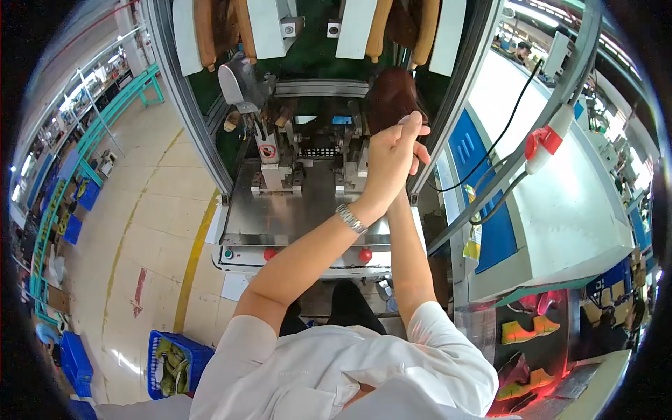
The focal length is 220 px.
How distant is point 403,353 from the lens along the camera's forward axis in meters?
0.250

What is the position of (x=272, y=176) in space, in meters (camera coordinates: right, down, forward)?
(-0.215, -0.118, 0.667)

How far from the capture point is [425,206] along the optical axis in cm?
181.8

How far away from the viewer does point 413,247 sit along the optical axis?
0.439m

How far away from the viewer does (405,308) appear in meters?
0.389

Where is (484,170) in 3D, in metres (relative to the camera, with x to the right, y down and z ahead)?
(0.584, -0.174, 0.713)

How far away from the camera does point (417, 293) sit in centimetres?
39.6

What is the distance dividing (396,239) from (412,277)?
0.302 ft

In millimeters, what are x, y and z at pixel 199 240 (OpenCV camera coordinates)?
(-1154, 223, 1506)

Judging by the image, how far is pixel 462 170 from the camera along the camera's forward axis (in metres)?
0.906

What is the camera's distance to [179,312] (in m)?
1.219

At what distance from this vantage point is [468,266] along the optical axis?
795 mm

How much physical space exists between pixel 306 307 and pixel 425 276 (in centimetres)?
102.0

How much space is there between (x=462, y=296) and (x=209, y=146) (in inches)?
41.66

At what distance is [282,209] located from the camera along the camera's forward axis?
0.813 metres

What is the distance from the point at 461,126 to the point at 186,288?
215.9 centimetres
